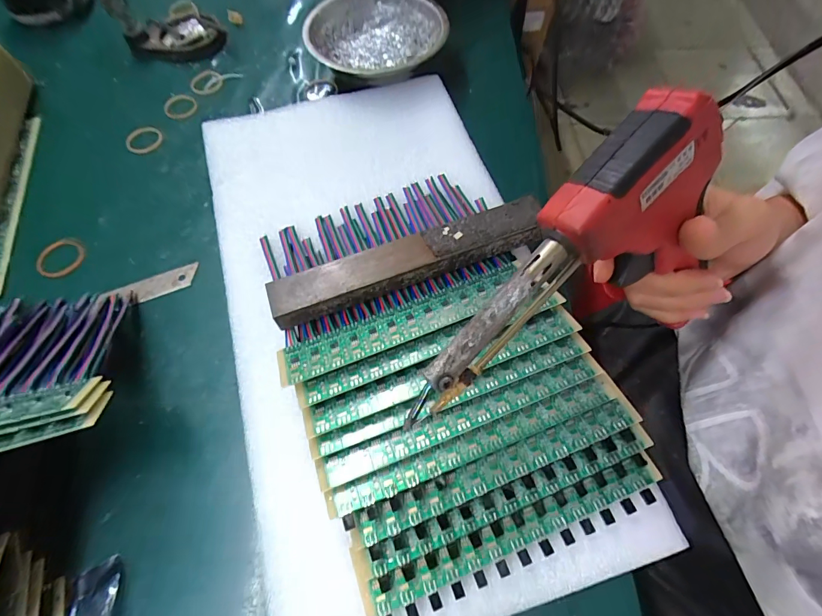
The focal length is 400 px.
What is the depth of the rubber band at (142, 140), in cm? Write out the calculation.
Endpoints: (125, 140), (163, 140)
True span ≈ 3.5 cm
Span in the image = 163 − 125 = 38 px
Depth = focal length × true span / span in the image = 400 × 3.5 / 38 = 36.8 cm
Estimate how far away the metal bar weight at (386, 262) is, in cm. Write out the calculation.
Endpoints: (269, 308), (537, 213)
True span ≈ 18.6 cm
Span in the image = √((537 − 269)² + (308 − 213)²) = 284 px
Depth = focal length × true span / span in the image = 400 × 18.6 / 284 = 26.2 cm
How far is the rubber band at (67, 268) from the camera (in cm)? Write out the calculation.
Endpoints: (37, 272), (83, 245)
True span ≈ 4.1 cm
Span in the image = √((83 − 37)² + (272 − 245)²) = 53 px
Depth = focal length × true span / span in the image = 400 × 4.1 / 53 = 30.9 cm
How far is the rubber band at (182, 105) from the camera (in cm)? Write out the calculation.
Endpoints: (163, 107), (197, 107)
True span ≈ 3.3 cm
Span in the image = 197 − 163 = 34 px
Depth = focal length × true span / span in the image = 400 × 3.3 / 34 = 38.8 cm
